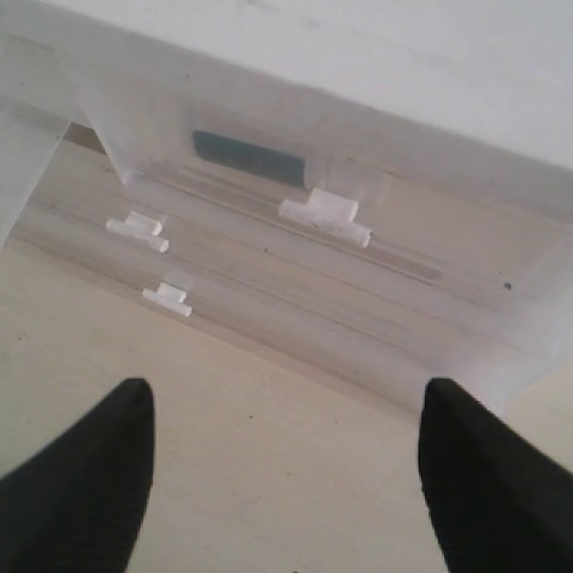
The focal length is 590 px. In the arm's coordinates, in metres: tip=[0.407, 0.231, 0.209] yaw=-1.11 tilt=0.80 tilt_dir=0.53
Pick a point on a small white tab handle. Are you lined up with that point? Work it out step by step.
Small white tab handle: pixel (328, 214)
Going straight down, the gripper lands at: (308, 494)
Offset right in the image: about 0.010 m
Offset up in the image: about 0.069 m
Image right, in the arm's axes = (cos(yaw), sin(yaw)) = (cos(-1.11), sin(-1.11)) = (0.445, -0.896)
Image up, in the arm's axes = (-sin(yaw), cos(yaw)) = (0.896, 0.445)
Move = offset right * image right + offset up * image up = 0.010 * (0.445, -0.896) + 0.069 * (0.896, 0.445) = (0.066, 0.022) m
Target = tip + move = (0.407, 0.231) + (0.066, 0.022) = (0.473, 0.253) m
Length of the move = sqrt(0.066^2 + 0.022^2) = 0.070 m
Lined up (within 0.02 m)? 0.070 >= 0.02, so no
